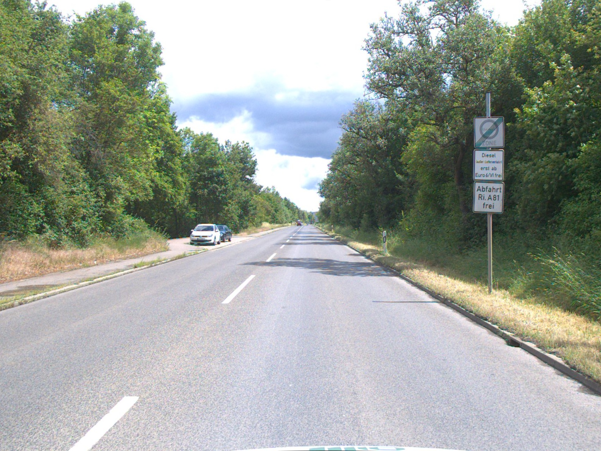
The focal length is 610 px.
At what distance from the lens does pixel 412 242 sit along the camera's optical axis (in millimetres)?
29722

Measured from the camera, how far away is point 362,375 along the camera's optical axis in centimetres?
618

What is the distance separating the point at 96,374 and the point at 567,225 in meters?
12.8

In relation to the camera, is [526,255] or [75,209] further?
[75,209]

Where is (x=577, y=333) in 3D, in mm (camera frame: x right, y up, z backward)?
(3513, -1306, -7570)

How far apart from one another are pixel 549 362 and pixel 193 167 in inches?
2831

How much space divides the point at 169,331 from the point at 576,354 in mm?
5246

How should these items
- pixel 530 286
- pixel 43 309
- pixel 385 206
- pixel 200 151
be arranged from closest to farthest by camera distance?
1. pixel 43 309
2. pixel 530 286
3. pixel 385 206
4. pixel 200 151

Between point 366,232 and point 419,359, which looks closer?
point 419,359

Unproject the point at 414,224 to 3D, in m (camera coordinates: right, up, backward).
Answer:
(6.52, 0.02, -34.53)

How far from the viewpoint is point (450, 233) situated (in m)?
22.7

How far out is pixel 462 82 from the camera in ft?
65.2

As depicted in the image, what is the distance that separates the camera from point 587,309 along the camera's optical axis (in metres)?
10.1

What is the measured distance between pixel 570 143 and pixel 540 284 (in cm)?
423

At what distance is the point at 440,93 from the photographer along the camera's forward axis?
2113 centimetres

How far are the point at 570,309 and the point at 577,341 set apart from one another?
3.82 meters

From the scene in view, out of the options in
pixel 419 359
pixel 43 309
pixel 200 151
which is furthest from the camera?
pixel 200 151

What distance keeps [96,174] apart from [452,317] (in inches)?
911

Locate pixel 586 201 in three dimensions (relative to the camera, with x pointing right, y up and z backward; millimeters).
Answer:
(6825, 552, -14204)

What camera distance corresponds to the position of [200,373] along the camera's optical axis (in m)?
6.26

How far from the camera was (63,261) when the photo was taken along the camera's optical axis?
21236 millimetres

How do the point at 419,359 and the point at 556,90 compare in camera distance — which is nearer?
the point at 419,359

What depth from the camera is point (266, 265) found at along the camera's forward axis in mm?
21323
